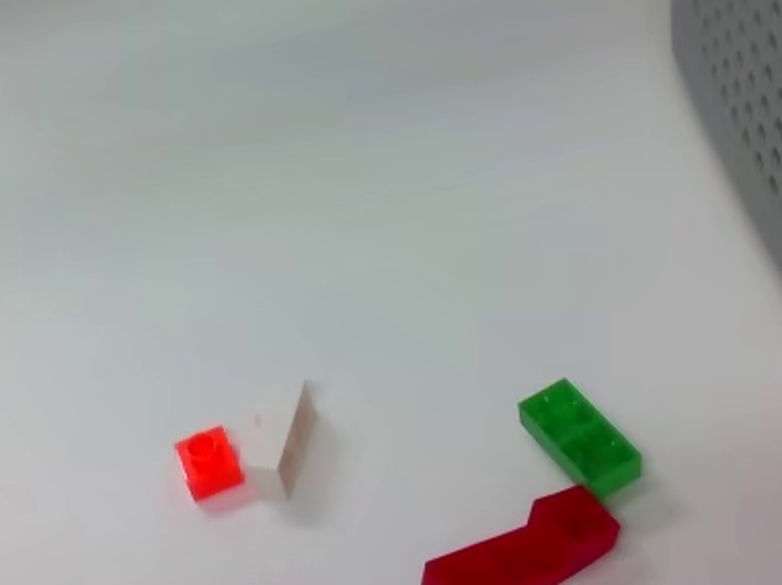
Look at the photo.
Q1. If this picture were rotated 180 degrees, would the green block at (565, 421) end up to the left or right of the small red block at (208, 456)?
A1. left

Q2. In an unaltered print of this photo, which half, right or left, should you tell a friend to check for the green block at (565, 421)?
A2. right

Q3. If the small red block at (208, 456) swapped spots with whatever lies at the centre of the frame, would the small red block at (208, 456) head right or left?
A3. right

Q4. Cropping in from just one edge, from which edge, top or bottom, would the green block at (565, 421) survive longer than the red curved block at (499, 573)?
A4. bottom

